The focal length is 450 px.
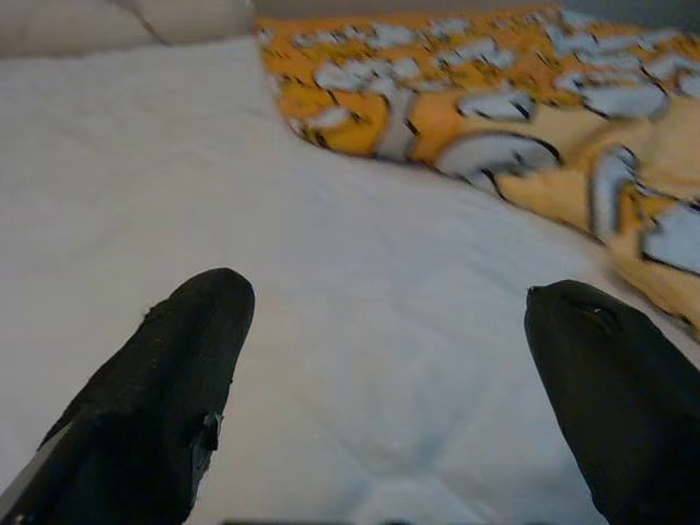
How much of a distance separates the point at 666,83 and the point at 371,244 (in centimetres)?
61.2

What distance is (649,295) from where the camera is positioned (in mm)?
340

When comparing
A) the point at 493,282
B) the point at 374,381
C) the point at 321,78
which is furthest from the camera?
the point at 321,78

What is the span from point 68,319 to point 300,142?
0.352 m

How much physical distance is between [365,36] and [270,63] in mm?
268

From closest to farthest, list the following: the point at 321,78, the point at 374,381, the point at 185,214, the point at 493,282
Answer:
the point at 374,381
the point at 493,282
the point at 185,214
the point at 321,78

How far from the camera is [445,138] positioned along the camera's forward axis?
485 mm

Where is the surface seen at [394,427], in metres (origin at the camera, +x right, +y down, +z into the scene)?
(0.026, 0.108, 0.293)

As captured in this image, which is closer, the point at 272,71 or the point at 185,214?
the point at 185,214

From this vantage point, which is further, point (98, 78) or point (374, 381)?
point (98, 78)

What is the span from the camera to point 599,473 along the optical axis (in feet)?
0.244

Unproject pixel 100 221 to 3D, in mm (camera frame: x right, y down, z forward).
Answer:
(-268, -44, 469)

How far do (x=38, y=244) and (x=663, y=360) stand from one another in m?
0.520

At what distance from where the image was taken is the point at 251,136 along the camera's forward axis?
625mm

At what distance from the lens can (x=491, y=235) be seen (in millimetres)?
424

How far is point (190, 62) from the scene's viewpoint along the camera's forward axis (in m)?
0.914

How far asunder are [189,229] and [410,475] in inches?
12.41

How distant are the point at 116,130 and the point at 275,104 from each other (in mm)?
240

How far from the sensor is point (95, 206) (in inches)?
19.48

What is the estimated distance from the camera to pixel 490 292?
36.8 centimetres

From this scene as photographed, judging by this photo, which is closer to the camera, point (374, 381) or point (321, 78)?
point (374, 381)

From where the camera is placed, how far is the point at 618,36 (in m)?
0.931

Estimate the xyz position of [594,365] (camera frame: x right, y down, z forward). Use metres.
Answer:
(0.040, 0.017, 0.075)
